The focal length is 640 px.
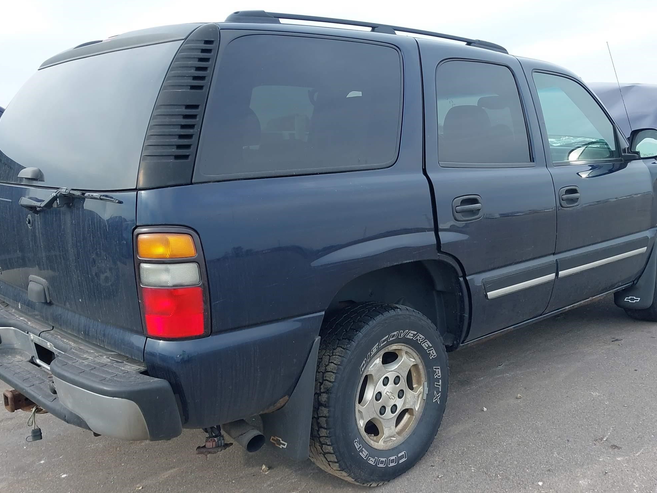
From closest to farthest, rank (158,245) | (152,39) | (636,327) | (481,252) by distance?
(158,245)
(152,39)
(481,252)
(636,327)

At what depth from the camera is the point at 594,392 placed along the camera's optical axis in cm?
356

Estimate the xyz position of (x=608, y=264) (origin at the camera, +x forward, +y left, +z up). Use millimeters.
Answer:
(3952, -1776, -116)

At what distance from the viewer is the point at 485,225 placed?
305cm

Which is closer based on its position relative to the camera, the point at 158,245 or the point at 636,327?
the point at 158,245

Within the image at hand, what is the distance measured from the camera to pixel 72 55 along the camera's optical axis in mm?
2969

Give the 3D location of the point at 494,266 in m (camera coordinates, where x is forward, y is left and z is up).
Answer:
(3.15, -0.83, -0.10)

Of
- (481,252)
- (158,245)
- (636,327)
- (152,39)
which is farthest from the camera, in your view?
(636,327)

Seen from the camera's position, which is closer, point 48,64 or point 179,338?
point 179,338

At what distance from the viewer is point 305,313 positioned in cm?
239

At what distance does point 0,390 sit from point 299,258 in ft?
8.95

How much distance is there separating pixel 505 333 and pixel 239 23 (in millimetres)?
2147

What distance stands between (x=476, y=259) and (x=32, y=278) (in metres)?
1.96

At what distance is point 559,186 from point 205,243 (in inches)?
86.2

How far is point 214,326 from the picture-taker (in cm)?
217

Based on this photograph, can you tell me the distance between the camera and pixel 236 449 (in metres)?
3.17

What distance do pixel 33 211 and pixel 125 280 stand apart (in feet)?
2.13

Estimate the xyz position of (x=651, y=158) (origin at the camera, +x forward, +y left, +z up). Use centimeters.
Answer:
(422, -218, 59)

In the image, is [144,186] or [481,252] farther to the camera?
[481,252]

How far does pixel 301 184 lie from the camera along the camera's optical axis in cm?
240

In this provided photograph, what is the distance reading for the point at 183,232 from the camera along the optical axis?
210 cm

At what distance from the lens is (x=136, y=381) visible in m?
2.11

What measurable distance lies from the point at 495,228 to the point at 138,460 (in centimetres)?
206
